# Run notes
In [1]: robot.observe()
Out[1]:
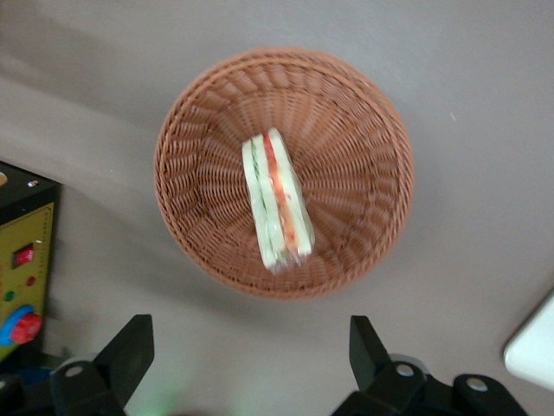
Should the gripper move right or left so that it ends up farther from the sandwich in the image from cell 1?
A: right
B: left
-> B
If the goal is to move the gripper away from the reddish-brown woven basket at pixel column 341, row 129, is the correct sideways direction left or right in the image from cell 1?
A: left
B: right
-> A
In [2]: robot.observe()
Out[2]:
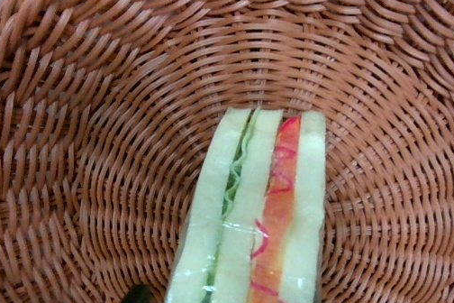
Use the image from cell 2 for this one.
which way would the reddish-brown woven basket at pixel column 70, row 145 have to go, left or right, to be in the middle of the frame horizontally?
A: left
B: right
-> B
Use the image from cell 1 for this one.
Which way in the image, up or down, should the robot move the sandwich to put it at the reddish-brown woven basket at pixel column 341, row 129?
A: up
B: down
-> A
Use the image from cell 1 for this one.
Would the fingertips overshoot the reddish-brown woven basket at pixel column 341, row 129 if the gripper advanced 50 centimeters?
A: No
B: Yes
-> B
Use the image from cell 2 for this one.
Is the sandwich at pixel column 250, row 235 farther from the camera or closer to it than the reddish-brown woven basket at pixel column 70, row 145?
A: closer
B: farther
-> A
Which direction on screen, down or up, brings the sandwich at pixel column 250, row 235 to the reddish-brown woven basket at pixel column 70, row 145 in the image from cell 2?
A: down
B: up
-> B
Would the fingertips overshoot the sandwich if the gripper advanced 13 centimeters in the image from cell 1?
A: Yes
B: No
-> B
